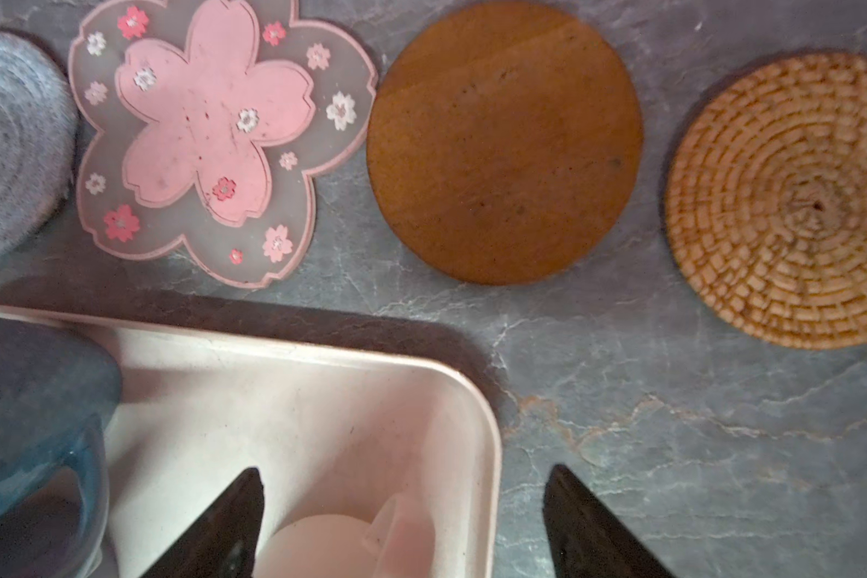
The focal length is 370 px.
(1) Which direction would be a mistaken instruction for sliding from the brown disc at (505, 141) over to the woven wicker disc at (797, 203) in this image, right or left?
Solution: left
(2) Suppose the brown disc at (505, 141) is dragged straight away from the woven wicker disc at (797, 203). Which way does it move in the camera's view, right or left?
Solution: left
